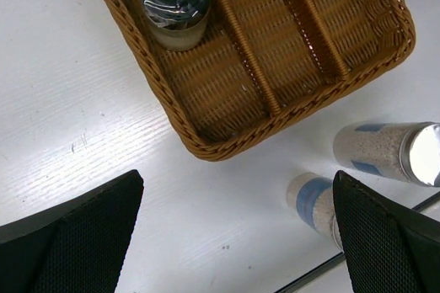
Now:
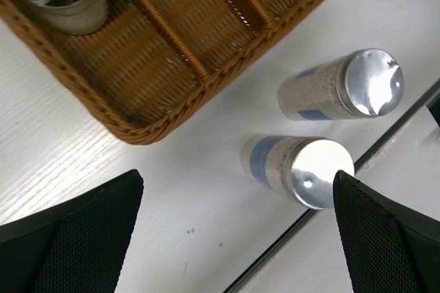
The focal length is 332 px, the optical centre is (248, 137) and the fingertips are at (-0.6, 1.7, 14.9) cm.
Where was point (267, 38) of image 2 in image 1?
[340, 88]
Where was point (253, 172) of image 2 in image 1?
[298, 208]
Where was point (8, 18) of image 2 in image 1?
[125, 28]
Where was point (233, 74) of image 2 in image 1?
[302, 115]
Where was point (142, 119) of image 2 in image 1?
[209, 135]
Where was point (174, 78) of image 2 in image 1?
[245, 105]
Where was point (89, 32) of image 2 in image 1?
[182, 50]
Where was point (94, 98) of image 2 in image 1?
[177, 110]
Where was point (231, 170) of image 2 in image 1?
[276, 202]
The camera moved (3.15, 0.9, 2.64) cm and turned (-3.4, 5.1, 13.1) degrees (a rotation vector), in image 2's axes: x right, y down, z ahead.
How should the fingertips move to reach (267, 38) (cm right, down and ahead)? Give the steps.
Same point in image 1: (340, 88)
Lens distortion: small
Without the rotation = (340, 88) rotated by (3.4, -5.1, -13.1) degrees = (294, 53)
Parallax in x = 294 − 267 = 27 px
Pixels from centre = 294 − 248 = 46 px
Depth = (focal length × move right − pixels from centre × move ahead) / parallax = (332 × 3.15 − 46 × 2.64) / 27 = (1045.8 − 121.44) / 27 = 924.36 / 27 = 34.2 cm
Right of the camera = (x − centre x) × depth / focal length = (267 − 248) × 34.2 / 332 = 2.0 cm
Down from the camera = (y − centre y) × depth / focal length = (38 − 137) × 34.2 / 332 = -10.2 cm
Offset = (right, down, depth) − fingertips = (2.0, -10.2, 34.2) − (-0.6, 1.7, 14.9) = (2.6, -11.9, 19.3) cm
Would closing now pinch that exact spot? no
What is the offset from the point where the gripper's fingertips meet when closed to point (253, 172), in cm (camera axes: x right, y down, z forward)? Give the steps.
Same point in image 1: (298, 208)
Lens distortion: small
Without the rotation = (298, 208) rotated by (3.4, -5.1, -13.1) degrees = (280, 178)
Parallax in x = 280 − 253 = 27 px
Pixels from centre = 280 − 248 = 32 px
Depth = (focal length × move right − pixels from centre × move ahead) / parallax = (332 × 3.15 − 32 × 2.64) / 27 = (1045.8 − 84.48) / 27 = 961.32 / 27 = 35.6 cm
Right of the camera = (x − centre x) × depth / focal length = (253 − 248) × 35.6 / 332 = 0.5 cm
Down from the camera = (y − centre y) × depth / focal length = (172 − 137) × 35.6 / 332 = 3.8 cm
Offset = (right, down, depth) − fingertips = (0.5, 3.8, 35.6) − (-0.6, 1.7, 14.9) = (1.1, 2.1, 20.7) cm
Would closing now pinch that exact spot? no
